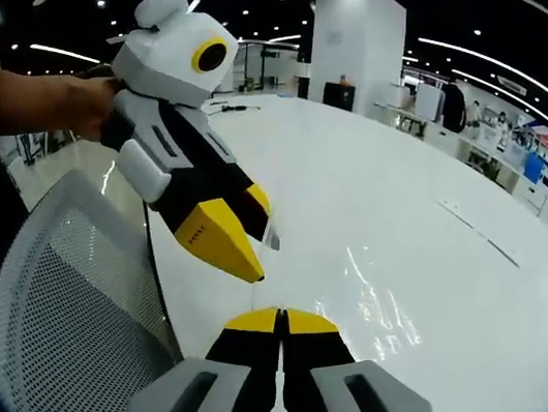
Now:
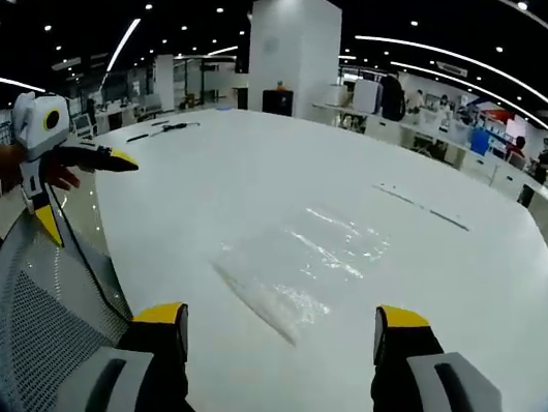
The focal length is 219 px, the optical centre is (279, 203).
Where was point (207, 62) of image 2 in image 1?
[268, 48]
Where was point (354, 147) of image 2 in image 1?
[414, 154]
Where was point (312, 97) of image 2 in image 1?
[374, 96]
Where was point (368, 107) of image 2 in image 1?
[429, 113]
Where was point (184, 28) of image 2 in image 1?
[245, 12]
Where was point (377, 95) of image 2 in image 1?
[439, 103]
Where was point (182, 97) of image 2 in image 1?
[241, 80]
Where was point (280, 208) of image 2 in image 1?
[342, 213]
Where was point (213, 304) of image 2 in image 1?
hidden
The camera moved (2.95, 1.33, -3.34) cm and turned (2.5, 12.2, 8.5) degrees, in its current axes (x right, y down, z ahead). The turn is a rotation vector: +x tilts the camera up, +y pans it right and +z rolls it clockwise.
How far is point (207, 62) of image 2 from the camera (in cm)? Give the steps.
Same point in image 1: (268, 48)
Lens distortion: too large to triangulate
Estimated depth ~ 514.1 cm
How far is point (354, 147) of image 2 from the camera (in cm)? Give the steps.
Same point in image 1: (414, 154)
Lens distortion: too large to triangulate
Estimated depth ~ 85.9 cm
